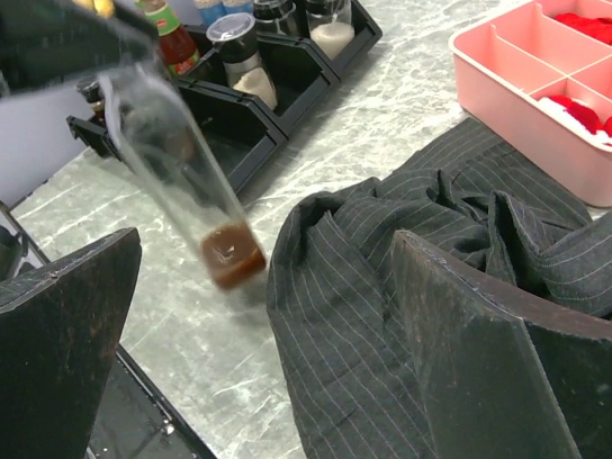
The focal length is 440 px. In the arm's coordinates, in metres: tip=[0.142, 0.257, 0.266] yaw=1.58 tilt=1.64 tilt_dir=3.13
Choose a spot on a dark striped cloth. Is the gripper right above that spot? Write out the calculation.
Dark striped cloth: at (466, 194)
Spot straight below the gripper: (371, 426)
Error right in the picture ≈ 0.114 m
Error up in the picture ≈ 0.192 m
Picture right, in the arm's axes = (cos(yaw), sin(yaw)) = (cos(1.58), sin(1.58)) = (-0.009, 1.000)
Picture up, in the arm's axes = (-sin(yaw), cos(yaw)) = (-1.000, -0.009)
Move = error right · picture right + error up · picture up = 0.114 · (-0.009, 1.000) + 0.192 · (-1.000, -0.009) = (-0.193, 0.112) m
New position = tip + move = (0.142, 0.257) + (-0.193, 0.112) = (-0.051, 0.369) m
Distance to move = √((-0.193)² + 0.112²) = 0.223 m
Lined up (within 0.02 m)? 0.223 ≥ 0.02, so no
